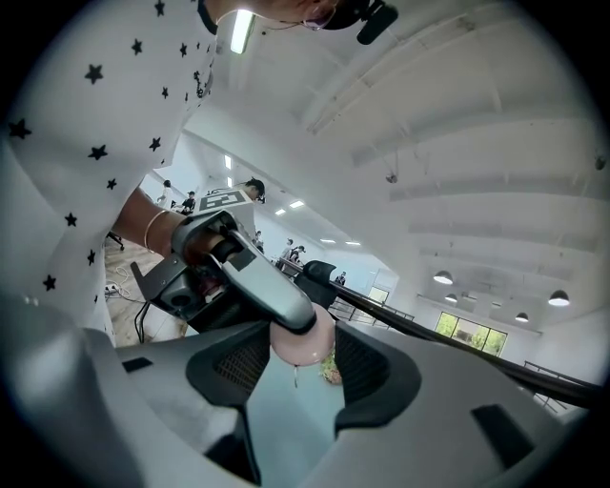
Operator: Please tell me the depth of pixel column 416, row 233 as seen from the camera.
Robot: About 387.7 cm from the camera.
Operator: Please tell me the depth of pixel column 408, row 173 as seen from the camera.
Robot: About 248.7 cm from the camera.
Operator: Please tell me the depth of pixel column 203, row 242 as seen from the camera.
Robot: About 11.7 cm from the camera.
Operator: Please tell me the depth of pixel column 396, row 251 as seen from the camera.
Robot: About 430.6 cm from the camera.
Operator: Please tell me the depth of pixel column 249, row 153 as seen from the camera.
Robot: About 211.9 cm from the camera.
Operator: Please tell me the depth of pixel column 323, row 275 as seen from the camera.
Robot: About 108.5 cm from the camera.
